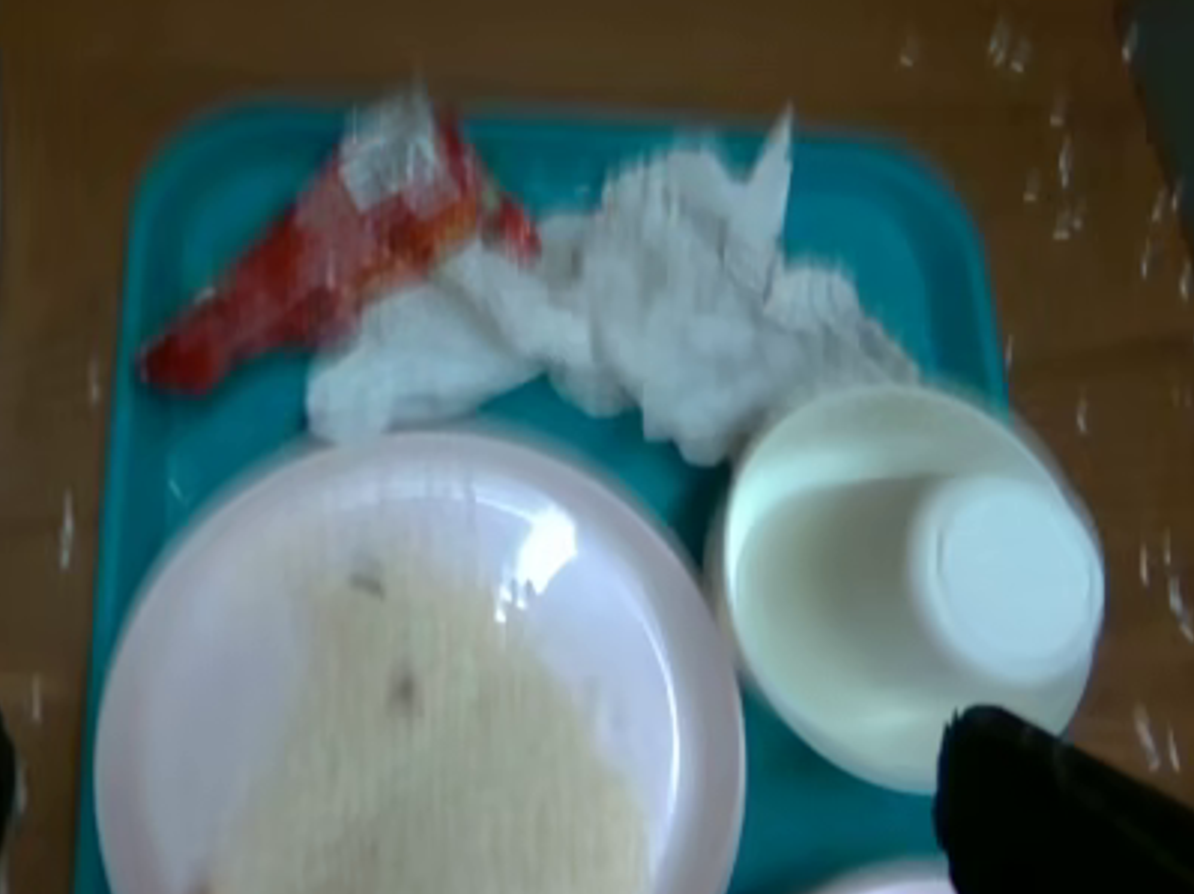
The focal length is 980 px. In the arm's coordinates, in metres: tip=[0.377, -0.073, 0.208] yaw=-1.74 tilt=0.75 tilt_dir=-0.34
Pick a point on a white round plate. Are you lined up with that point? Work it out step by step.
White round plate: at (459, 497)
Where the gripper would land if lowered straight down: (367, 697)
Error right in the image ≈ 0.026 m
Error up in the image ≈ 0.061 m
Image right, in the arm's axes = (cos(yaw), sin(yaw)) = (cos(-1.74), sin(-1.74)) = (-0.168, -0.986)
Image up, in the arm's axes = (-sin(yaw), cos(yaw)) = (0.986, -0.168)
Move = error right × image right + error up × image up = 0.026 × (-0.168, -0.986) + 0.061 × (0.986, -0.168) = (0.056, -0.036) m
New position = tip + move = (0.377, -0.073) + (0.056, -0.036) = (0.433, -0.109) m
Distance to move = √(0.056² + (-0.036)²) = 0.067 m
Lined up (within 0.02 m)? 0.067 ≥ 0.02, so no
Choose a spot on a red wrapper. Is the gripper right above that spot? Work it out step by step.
Red wrapper: at (399, 201)
Where the gripper would land if lowered straight down: (367, 697)
Error right in the image ≈ 0.003 m
Error up in the image ≈ 0.155 m
Image right, in the arm's axes = (cos(yaw), sin(yaw)) = (cos(-1.74), sin(-1.74)) = (-0.168, -0.986)
Image up, in the arm's axes = (-sin(yaw), cos(yaw)) = (0.986, -0.168)
Move = error right × image right + error up × image up = 0.003 × (-0.168, -0.986) + 0.155 × (0.986, -0.168) = (0.152, -0.029) m
New position = tip + move = (0.377, -0.073) + (0.152, -0.029) = (0.529, -0.102) m
Distance to move = √(0.152² + (-0.029)²) = 0.155 m
Lined up (within 0.02 m)? 0.155 ≥ 0.02, so no
